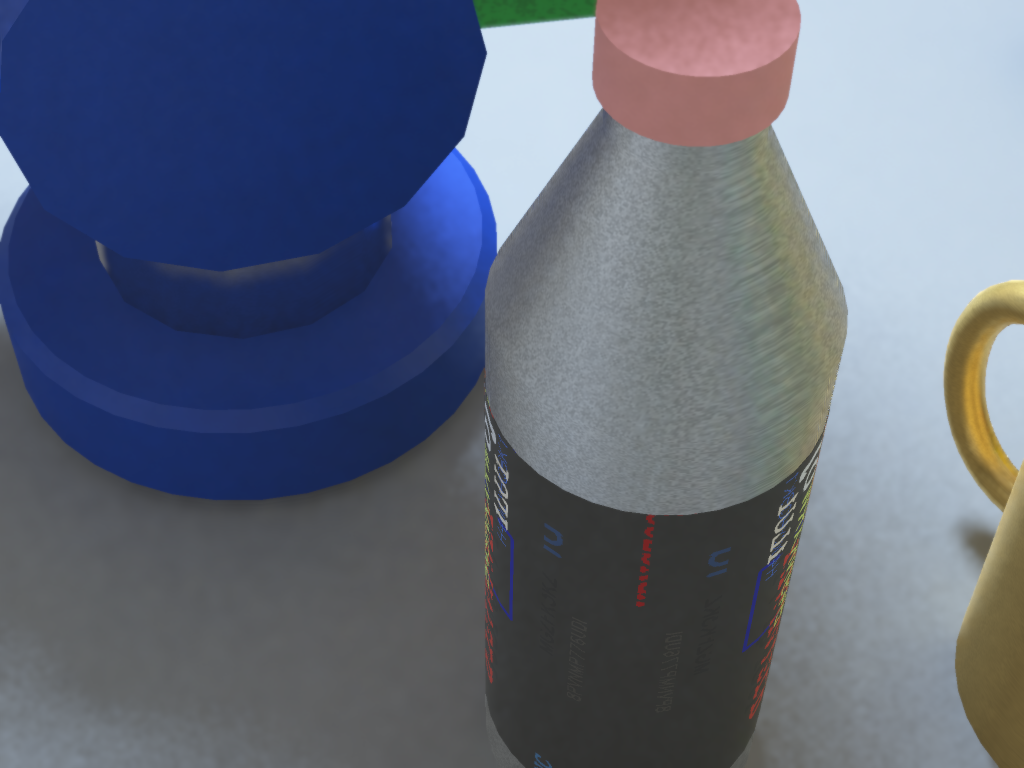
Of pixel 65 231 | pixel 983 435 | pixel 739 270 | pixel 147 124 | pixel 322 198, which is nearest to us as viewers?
pixel 739 270

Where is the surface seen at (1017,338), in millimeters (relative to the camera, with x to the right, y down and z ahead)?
(142, -13, 486)

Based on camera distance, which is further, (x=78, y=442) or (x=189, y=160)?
(x=78, y=442)

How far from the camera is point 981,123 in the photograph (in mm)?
546

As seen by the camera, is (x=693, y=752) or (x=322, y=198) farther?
(x=322, y=198)

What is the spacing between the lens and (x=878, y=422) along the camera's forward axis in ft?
1.527

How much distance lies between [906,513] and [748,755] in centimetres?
8.4

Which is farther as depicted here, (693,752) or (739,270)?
(693,752)

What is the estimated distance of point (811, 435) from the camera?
0.979ft

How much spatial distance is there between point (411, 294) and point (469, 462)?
0.154ft

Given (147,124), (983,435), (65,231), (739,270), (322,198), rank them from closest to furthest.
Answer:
(739,270) → (147,124) → (322,198) → (983,435) → (65,231)

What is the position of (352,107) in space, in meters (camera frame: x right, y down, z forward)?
(-0.034, -0.059, 0.369)

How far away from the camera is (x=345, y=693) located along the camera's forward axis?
40.9cm

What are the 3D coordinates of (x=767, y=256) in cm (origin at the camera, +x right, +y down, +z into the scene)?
(4.0, -2.0, 27.1)

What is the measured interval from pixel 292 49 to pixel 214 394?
4.08 inches

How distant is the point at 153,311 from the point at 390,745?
125 mm

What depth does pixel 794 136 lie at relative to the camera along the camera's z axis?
21.30 inches

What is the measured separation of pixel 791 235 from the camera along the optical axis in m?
0.275

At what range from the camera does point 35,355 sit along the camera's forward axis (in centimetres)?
43.5

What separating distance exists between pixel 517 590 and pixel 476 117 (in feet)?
0.806

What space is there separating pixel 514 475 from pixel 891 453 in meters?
0.180

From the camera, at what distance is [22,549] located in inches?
17.13

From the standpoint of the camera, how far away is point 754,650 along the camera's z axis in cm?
34.4
